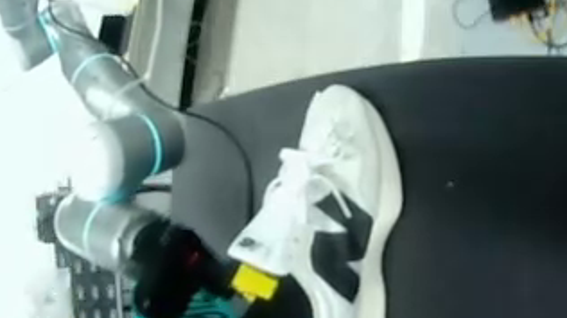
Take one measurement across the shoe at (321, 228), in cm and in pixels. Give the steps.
Real span ≈ 12.6 cm
Edge pixels: (254, 219), (386, 237)
Span in pixels = sqrt((386 - 254)^2 + (237 - 219)^2) = 133 px
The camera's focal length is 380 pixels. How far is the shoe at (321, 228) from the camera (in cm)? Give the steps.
Distance from the camera = focal length * real span / span in pixels = 380 * 12.6 / 133 = 36.0 cm
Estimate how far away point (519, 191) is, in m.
0.265
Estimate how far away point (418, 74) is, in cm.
34.1
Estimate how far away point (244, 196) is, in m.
0.639
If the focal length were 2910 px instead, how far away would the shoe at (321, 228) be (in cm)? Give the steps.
Distance from the camera = focal length * real span / span in pixels = 2910 * 12.6 / 133 = 275.7 cm
